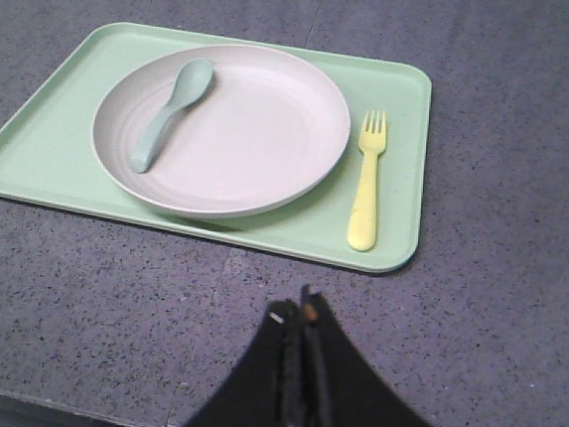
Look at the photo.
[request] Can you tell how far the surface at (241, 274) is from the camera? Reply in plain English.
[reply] Roughly 0.365 m from the viewpoint.
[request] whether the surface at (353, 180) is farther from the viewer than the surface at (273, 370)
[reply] Yes.
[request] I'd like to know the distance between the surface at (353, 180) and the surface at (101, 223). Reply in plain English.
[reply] The distance is about 0.211 m.
